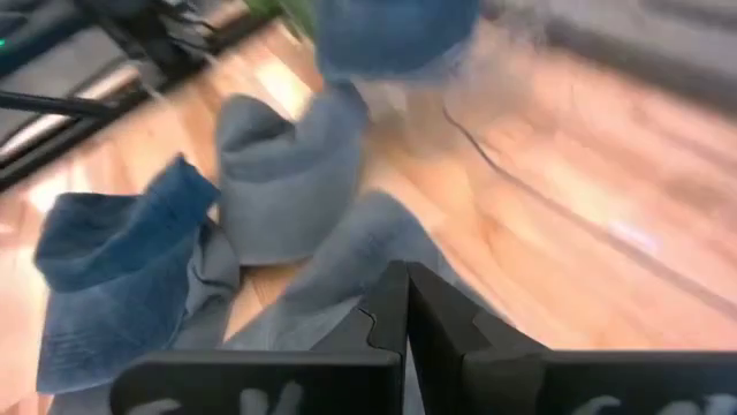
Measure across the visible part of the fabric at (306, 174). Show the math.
Physical size ~ 13.5 cm
Edges: (220, 178), (358, 172)
Size in pixels = sqrt((358 - 220)**2 + (178 - 172)**2) = 138 px
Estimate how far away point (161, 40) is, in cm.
59.4
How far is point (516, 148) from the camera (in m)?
0.352
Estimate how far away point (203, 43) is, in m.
0.641
